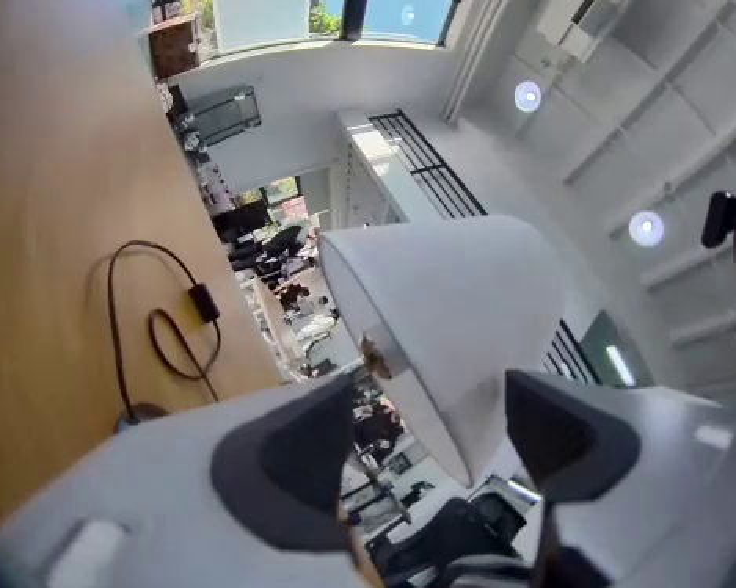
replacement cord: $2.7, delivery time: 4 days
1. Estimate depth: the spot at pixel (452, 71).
About 3.06 m.
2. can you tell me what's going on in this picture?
a gripper with dark fingertips is at a white cone-shaped shade beside a wooden surface, with a busy, cluttered workspace in the background.
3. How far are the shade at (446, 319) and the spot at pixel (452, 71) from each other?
About 5.29 m.
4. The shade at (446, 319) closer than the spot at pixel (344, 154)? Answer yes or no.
Yes.
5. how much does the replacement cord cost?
$2.7
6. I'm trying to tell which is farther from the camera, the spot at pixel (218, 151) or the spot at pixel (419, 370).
The spot at pixel (218, 151).
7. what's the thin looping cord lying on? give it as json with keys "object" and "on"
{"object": "cord", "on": "wooden tabletop"}
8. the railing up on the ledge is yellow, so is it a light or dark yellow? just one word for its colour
black
